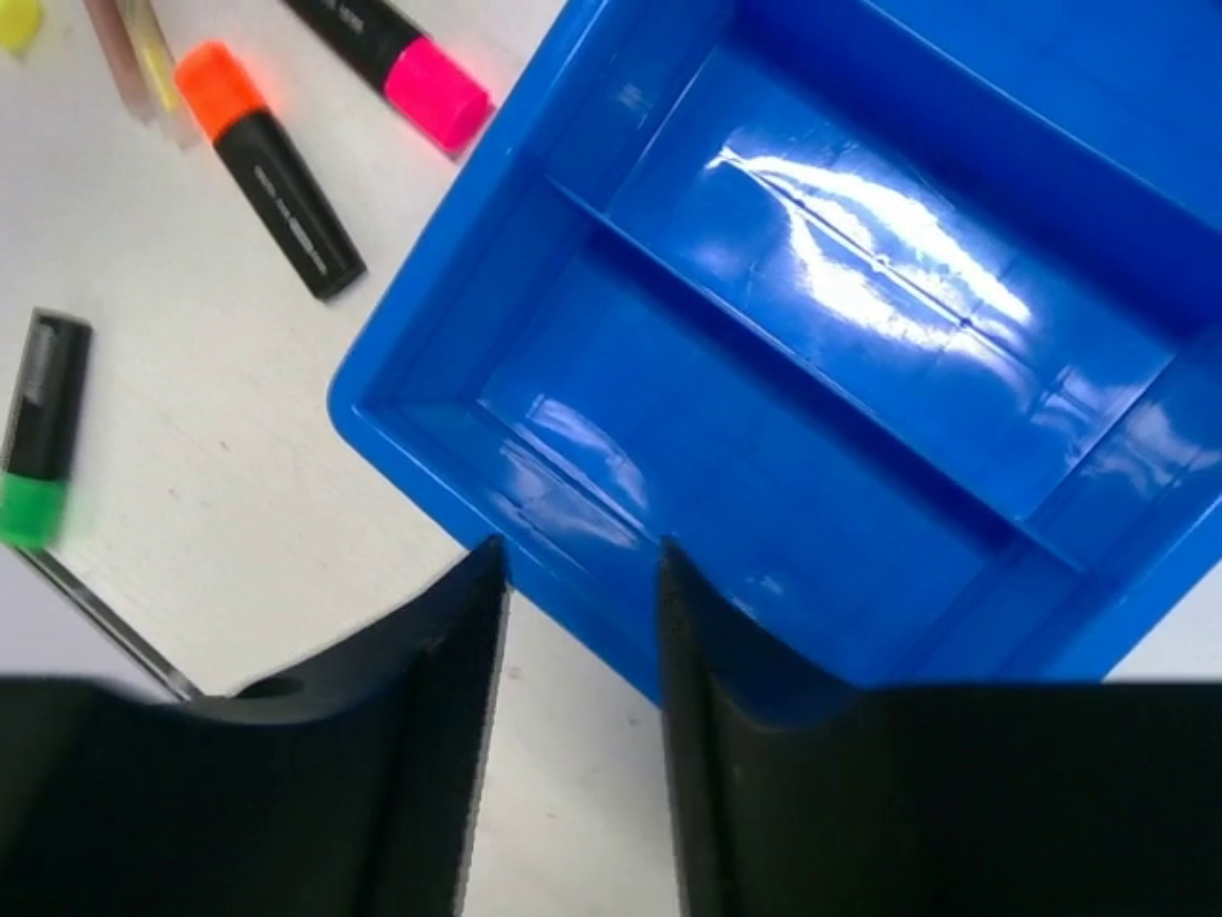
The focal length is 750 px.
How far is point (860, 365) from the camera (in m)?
0.251
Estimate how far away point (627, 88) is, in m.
0.220
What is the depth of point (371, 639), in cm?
9.4
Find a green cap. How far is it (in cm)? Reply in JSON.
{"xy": [31, 505], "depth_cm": 33.0}
